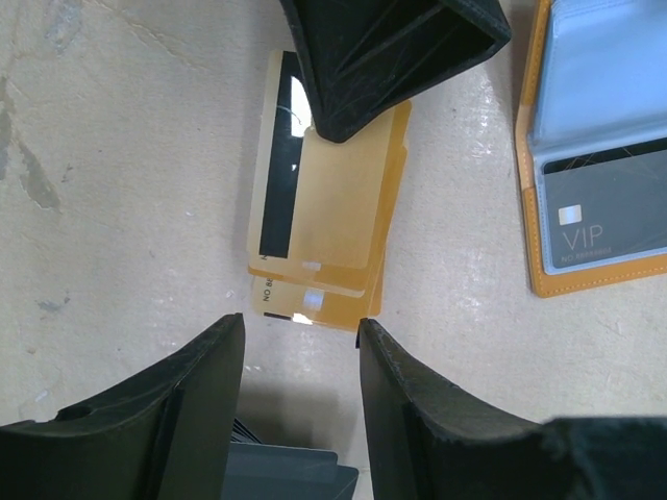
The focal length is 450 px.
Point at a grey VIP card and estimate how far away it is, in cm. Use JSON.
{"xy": [634, 197], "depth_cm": 21.5}
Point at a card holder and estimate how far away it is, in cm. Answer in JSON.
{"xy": [627, 155], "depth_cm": 21.1}
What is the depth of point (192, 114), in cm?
21.3
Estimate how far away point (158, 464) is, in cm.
6.9
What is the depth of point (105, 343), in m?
0.24
